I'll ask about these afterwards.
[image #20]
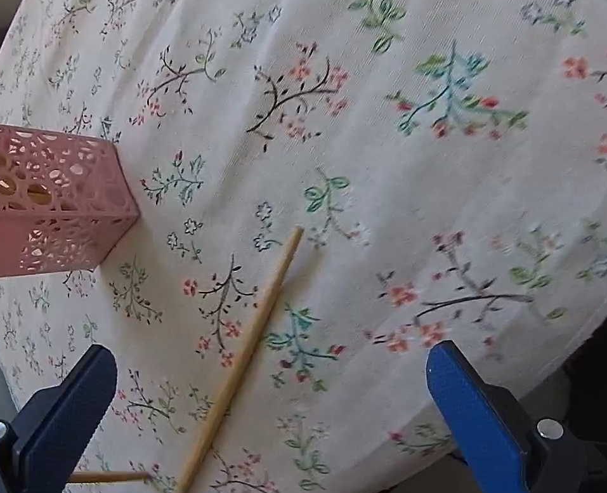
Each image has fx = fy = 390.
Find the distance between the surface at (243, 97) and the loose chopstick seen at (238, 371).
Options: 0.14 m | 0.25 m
0.14 m
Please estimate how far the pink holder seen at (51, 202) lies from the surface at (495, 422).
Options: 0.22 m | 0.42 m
0.22 m
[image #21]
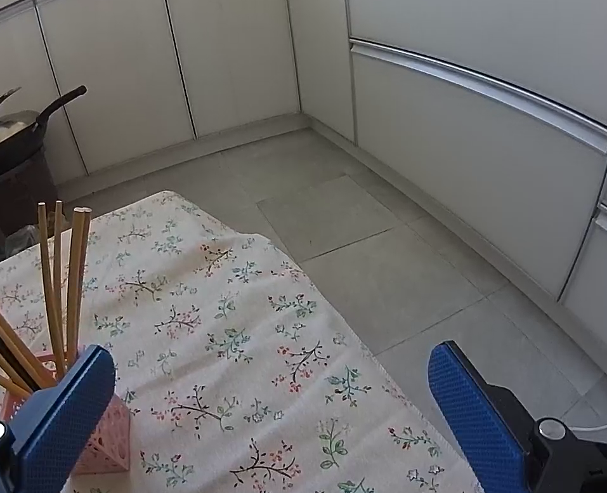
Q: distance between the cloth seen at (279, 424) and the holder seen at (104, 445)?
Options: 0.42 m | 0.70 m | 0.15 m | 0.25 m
0.15 m
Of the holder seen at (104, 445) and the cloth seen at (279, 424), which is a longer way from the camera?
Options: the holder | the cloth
the cloth
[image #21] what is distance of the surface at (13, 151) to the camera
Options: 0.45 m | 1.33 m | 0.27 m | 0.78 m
0.78 m
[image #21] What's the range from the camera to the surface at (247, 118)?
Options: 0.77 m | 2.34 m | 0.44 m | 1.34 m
1.34 m
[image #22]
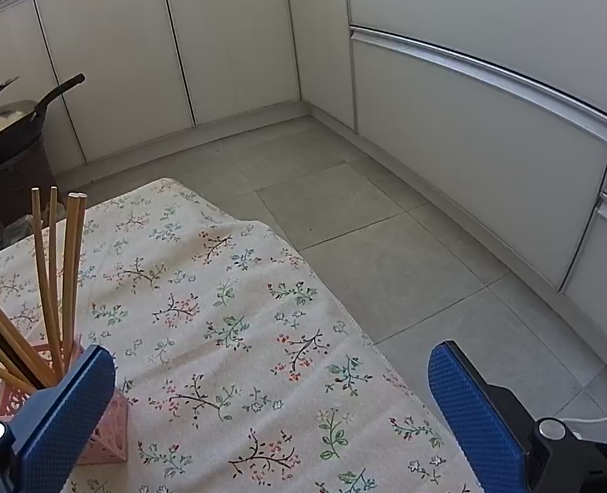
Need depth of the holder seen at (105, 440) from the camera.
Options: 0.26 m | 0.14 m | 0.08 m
0.26 m
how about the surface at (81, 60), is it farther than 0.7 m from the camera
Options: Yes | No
Yes
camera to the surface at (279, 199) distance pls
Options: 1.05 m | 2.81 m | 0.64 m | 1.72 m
1.05 m
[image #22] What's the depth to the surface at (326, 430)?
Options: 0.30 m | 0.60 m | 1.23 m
0.30 m
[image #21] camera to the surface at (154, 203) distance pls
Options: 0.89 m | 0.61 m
0.61 m
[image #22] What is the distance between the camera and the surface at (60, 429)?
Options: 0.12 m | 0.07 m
0.07 m
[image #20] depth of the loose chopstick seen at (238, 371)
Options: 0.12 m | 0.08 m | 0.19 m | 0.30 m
0.19 m
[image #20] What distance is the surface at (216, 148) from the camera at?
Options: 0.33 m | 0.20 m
0.20 m
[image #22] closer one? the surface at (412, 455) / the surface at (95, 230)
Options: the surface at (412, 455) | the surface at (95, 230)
the surface at (412, 455)
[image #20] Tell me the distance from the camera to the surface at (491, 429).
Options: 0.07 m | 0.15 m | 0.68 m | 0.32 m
0.07 m
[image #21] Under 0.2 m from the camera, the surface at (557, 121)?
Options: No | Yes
No
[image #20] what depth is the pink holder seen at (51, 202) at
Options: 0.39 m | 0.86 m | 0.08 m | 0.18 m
0.18 m
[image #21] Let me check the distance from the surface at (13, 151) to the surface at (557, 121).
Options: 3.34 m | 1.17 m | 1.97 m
1.17 m
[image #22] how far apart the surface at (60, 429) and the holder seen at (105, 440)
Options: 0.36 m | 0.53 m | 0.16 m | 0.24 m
0.24 m
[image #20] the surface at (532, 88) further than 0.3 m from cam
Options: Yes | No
No
